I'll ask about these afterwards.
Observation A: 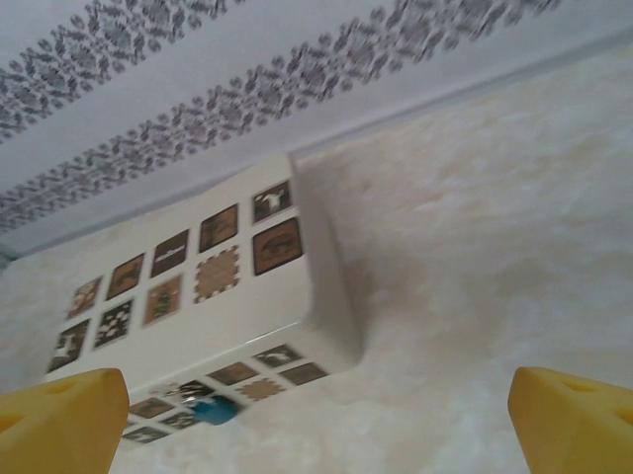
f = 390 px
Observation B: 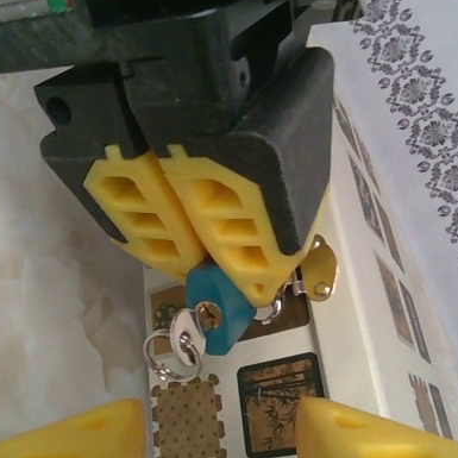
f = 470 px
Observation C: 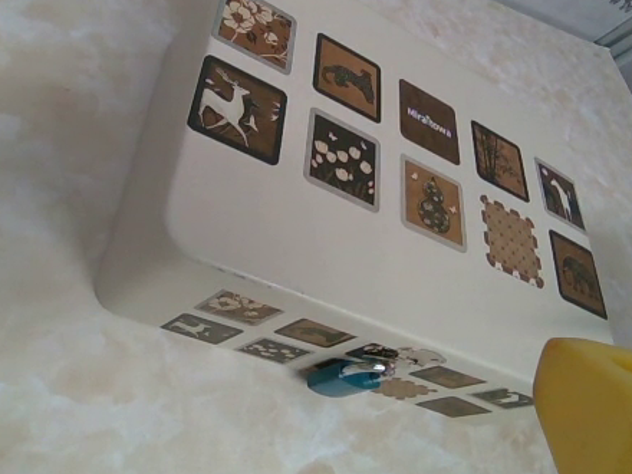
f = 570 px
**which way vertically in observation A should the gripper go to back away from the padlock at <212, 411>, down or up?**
Up.

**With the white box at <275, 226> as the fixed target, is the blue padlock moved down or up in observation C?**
Up.

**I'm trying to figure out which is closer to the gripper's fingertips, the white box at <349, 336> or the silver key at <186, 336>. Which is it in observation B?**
The silver key.

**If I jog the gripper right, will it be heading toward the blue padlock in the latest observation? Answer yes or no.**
Yes.

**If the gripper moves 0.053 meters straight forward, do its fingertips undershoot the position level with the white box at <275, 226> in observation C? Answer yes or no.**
Yes.

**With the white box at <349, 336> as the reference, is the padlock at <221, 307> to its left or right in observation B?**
Left.

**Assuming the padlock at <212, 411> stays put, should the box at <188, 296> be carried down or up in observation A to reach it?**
Down.

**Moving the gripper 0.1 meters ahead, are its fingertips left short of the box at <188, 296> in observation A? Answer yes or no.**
Yes.

